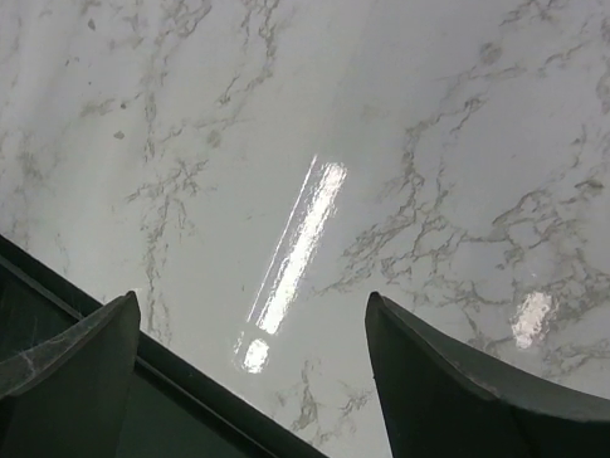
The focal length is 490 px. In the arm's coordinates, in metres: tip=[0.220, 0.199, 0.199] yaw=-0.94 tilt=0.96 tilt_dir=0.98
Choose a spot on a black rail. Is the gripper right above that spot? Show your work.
Black rail: at (234, 438)
Spot straight below the gripper: (382, 273)
Gap right in the image ≈ -0.112 m
Gap up in the image ≈ -0.128 m
Image right, in the arm's axes = (cos(yaw), sin(yaw)) = (cos(-0.94), sin(-0.94)) = (0.590, -0.808)
Image up, in the arm's axes = (-sin(yaw), cos(yaw)) = (0.808, 0.590)
Move = gap right * image right + gap up * image up = -0.112 * (0.590, -0.808) + (-0.128) * (0.808, 0.590) = (-0.170, 0.015) m
New position = tip + move = (0.220, 0.199) + (-0.170, 0.015) = (0.050, 0.214) m
Length of the move = sqrt((-0.170)^2 + 0.015^2) = 0.171 m
Lined up (within 0.02 m)? 0.171 >= 0.02, so no
